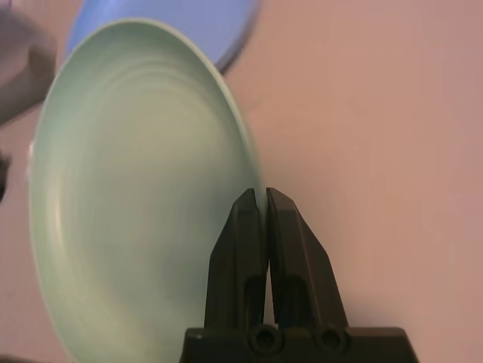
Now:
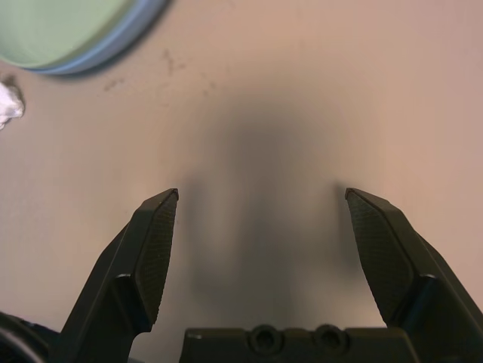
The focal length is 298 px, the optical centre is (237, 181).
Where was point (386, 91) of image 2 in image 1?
[451, 121]
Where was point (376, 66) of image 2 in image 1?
[437, 101]
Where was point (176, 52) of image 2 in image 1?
[236, 103]
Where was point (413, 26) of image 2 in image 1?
[466, 67]
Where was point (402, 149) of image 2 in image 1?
[480, 171]
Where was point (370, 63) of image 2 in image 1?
[430, 99]
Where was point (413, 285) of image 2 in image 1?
on the gripper
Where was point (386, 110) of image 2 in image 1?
[455, 137]
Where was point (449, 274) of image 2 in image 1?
on the gripper
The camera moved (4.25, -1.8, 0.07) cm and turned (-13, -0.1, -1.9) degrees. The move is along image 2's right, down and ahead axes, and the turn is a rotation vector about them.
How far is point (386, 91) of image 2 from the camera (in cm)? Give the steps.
In image 1: (451, 121)
Lens distortion: small
With the camera's turn undone = (451, 121) rotated by (13, 0.1, 1.9) degrees = (471, 54)
Disparity in x = 471 − 386 = 85 px
Pixels from centre = 471 − 237 = 234 px
Depth = (focal length × move right − pixels from centre × move ahead) ÷ disparity = (298 × 4.25 − 234 × 0.07) ÷ 85 = (1266.5 − 16.38) ÷ 85 = 1250.12 ÷ 85 = 14.7 cm
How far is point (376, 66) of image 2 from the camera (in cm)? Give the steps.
In image 1: (437, 101)
Lens distortion: small
With the camera's turn undone = (437, 101) rotated by (13, 0.1, 1.9) degrees = (460, 30)
Disparity in x = 460 − 376 = 84 px
Pixels from centre = 460 − 237 = 223 px
Depth = (focal length × move right − pixels from centre × move ahead) ÷ disparity = (298 × 4.25 − 223 × 0.07) ÷ 84 = (1266.5 − 15.61) ÷ 84 = 1250.89 ÷ 84 = 14.9 cm
